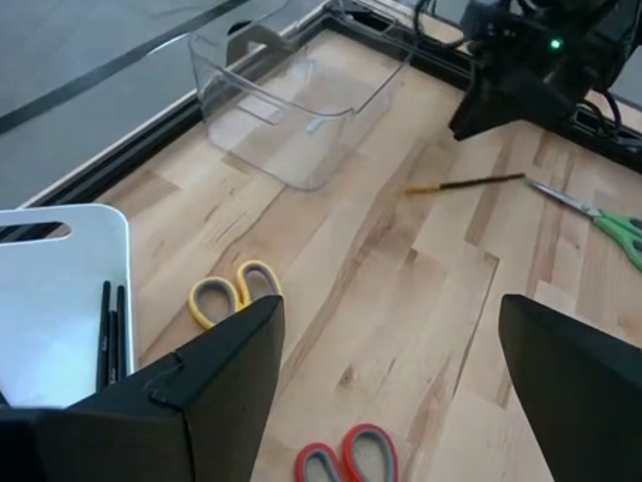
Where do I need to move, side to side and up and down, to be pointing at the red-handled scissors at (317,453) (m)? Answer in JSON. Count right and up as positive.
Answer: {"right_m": -0.037, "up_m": -0.198}
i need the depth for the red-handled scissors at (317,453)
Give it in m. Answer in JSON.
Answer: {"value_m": 0.318}
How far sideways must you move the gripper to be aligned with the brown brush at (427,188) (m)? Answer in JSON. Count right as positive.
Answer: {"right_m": 0.071}
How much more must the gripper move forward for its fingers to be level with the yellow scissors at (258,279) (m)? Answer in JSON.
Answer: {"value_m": 0.263}
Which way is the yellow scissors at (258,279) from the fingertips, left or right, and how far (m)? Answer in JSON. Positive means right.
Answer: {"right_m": -0.095}
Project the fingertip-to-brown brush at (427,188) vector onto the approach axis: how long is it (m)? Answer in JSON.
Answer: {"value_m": 0.409}
